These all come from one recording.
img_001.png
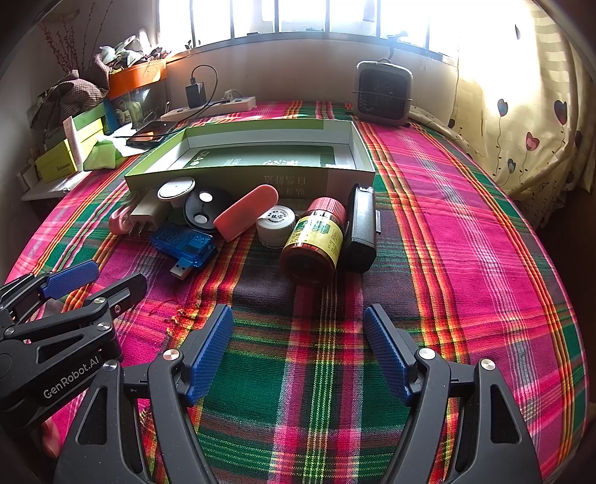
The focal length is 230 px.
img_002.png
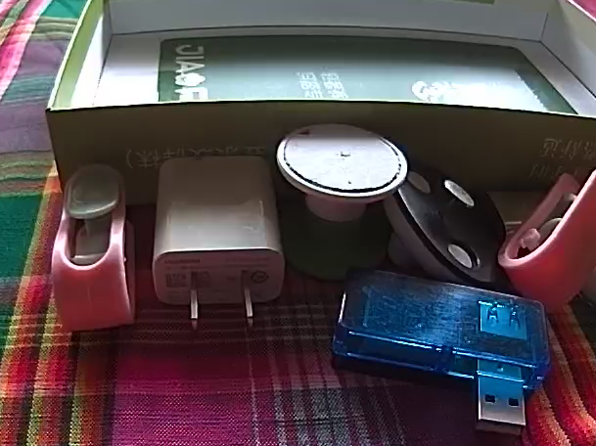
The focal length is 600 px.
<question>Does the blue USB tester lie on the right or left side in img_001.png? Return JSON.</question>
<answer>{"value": "left"}</answer>
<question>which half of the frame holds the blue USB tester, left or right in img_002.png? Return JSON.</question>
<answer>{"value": "right"}</answer>
